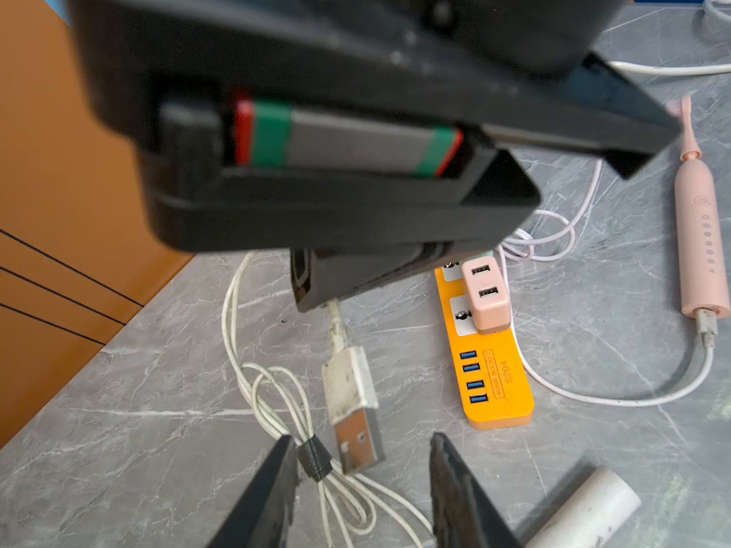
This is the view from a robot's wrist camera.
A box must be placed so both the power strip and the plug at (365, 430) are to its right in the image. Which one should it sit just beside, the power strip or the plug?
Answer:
the plug
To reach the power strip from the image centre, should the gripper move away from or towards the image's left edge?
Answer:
away from
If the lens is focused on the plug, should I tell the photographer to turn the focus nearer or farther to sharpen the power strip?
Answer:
farther
